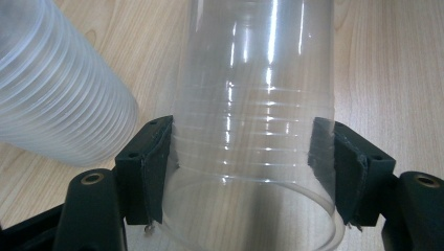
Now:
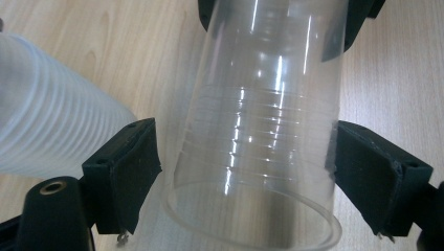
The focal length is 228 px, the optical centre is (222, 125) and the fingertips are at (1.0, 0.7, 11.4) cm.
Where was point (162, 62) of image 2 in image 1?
[169, 47]
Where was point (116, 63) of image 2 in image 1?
[119, 44]
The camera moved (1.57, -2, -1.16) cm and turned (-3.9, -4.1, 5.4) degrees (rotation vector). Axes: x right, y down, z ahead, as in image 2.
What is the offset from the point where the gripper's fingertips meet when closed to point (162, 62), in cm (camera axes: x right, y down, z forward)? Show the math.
In image 1: (169, 47)
Lens distortion: small
Corrected for the turn = (169, 47) rotated by (3.9, 4.1, -5.4) degrees = (177, 35)
Disparity in y = 35 - 62 = -27 px
Pixels from centre = 35 - 125 = -90 px
Depth = (focal length * move down - pixels from centre * move ahead) / disparity = (228 * (-2) - (-90) * (-1.16)) / (-27) = (-456 - 104.4) / (-27) = -560.4 / (-27) = 20.8 cm
Right of the camera = (x - centre x) * depth / focal length = (162 - 222) * 20.8 / 228 = -5.5 cm
Down from the camera = (y - centre y) * depth / focal length = (62 - 125) * 20.8 / 228 = -5.7 cm
From the fingertips = (right, down, depth) - fingertips = (-5.5, -5.7, 20.8) - (1.0, 0.7, 11.4) = (-6.5, -6.4, 9.4) cm
Between the fingers? no
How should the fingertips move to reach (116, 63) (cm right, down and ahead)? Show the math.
In image 1: (119, 44)
Lens distortion: small
Corrected for the turn = (119, 44) rotated by (3.9, 4.1, -5.4) degrees = (128, 38)
Disparity in y = 38 - 63 = -25 px
Pixels from centre = 38 - 125 = -87 px
Depth = (focal length * move down - pixels from centre * move ahead) / disparity = (228 * (-2) - (-87) * (-1.16)) / (-25) = (-456 - 100.92) / (-25) = -556.92 / (-25) = 22.3 cm
Right of the camera = (x - centre x) * depth / focal length = (116 - 222) * 22.3 / 228 = -10.4 cm
Down from the camera = (y - centre y) * depth / focal length = (63 - 125) * 22.3 / 228 = -6.1 cm
From the fingertips = (right, down, depth) - fingertips = (-10.4, -6.1, 22.3) - (1.0, 0.7, 11.4) = (-11.4, -6.8, 10.9) cm
Between the fingers? no
